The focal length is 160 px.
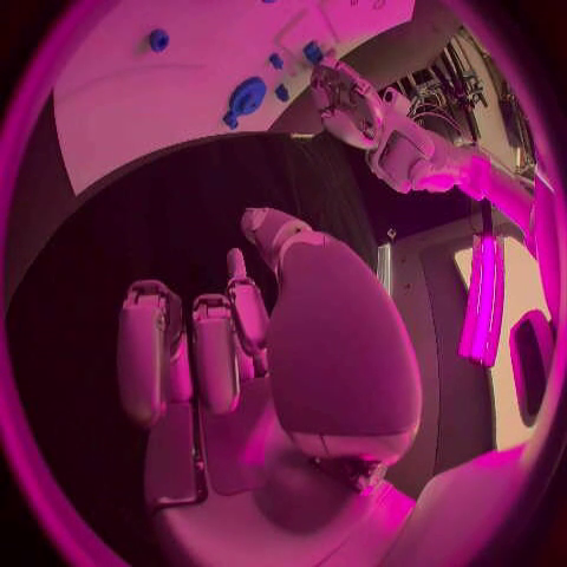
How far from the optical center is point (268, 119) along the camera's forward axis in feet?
0.957

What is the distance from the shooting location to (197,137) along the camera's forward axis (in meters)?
0.196

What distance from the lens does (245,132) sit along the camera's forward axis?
28.3cm

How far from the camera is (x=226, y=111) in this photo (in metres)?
0.185

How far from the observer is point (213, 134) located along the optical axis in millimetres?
216

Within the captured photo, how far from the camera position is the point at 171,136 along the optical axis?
0.154 m

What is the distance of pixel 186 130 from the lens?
0.539 ft

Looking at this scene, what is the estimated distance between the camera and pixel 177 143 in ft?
0.571
